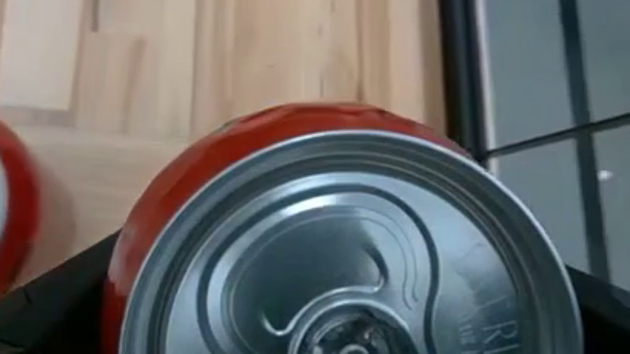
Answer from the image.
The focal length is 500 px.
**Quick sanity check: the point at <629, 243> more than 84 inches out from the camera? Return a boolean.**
False

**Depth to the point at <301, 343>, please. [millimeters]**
67 millimeters.

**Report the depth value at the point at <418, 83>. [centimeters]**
37.2 centimeters.

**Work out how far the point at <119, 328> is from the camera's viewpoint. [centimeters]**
6.7 centimeters.

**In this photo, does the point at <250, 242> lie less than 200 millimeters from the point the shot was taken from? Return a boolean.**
True

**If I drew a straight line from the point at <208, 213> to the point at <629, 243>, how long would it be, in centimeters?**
177.5 centimeters.

